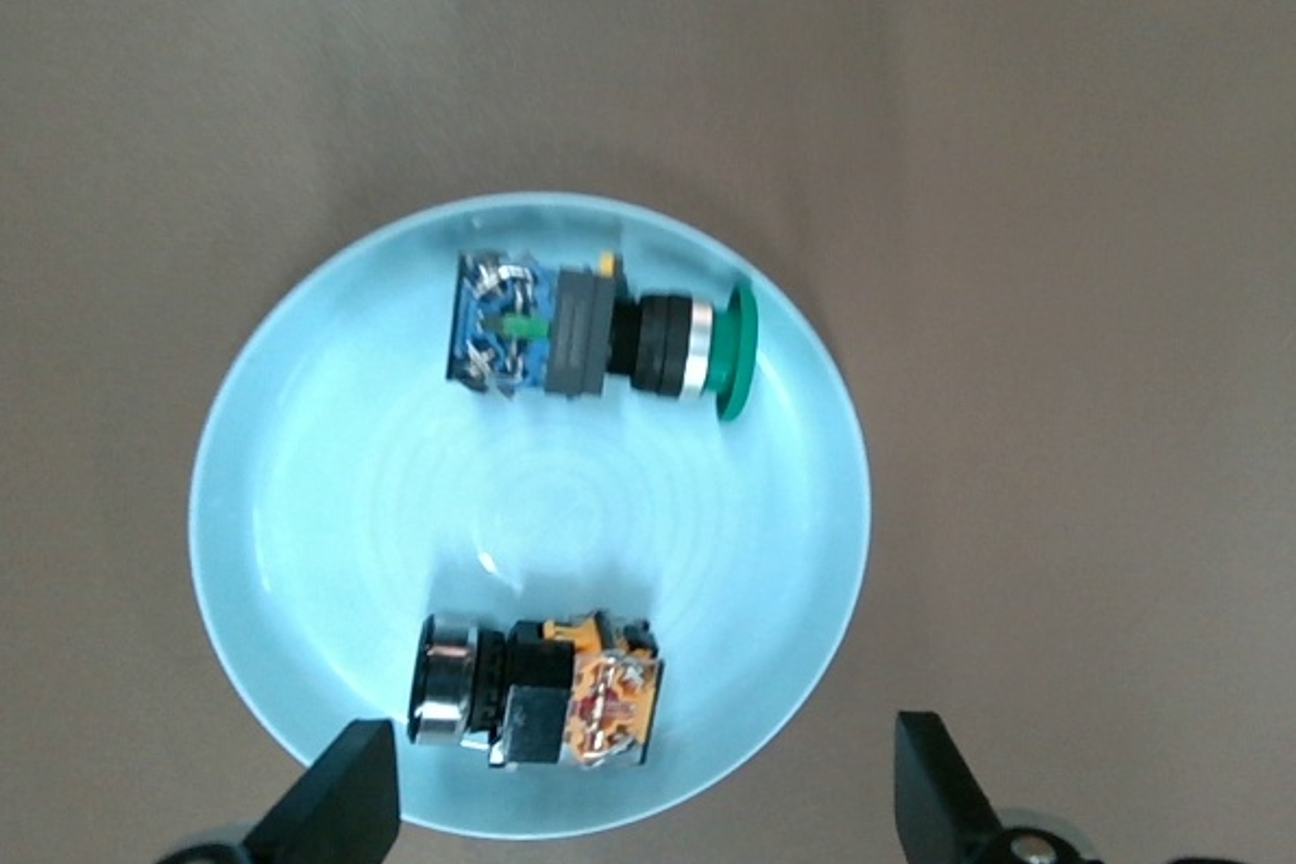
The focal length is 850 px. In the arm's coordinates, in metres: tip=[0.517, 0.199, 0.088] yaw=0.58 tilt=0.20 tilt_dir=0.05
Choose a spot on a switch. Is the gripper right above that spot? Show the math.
Switch: pixel (539, 695)
Going straight down, the gripper lands at: (616, 561)
Offset right in the image ≈ -0.024 m
Offset up in the image ≈ -0.024 m
Image right, in the arm's axes = (cos(yaw), sin(yaw)) = (cos(0.58), sin(0.58)) = (0.836, 0.548)
Image up, in the arm's axes = (-sin(yaw), cos(yaw)) = (-0.548, 0.836)
Move = offset right × image right + offset up × image up = -0.024 × (0.836, 0.548) + (-0.024) × (-0.548, 0.836) = (-0.007, -0.033) m
Goal = tip + move = (0.517, 0.199) + (-0.007, -0.033) = (0.510, 0.166) m
Distance to move = √((-0.007)² + (-0.033)²) = 0.034 m
Lined up (within 0.02 m)? 0.034 ≥ 0.02, so no
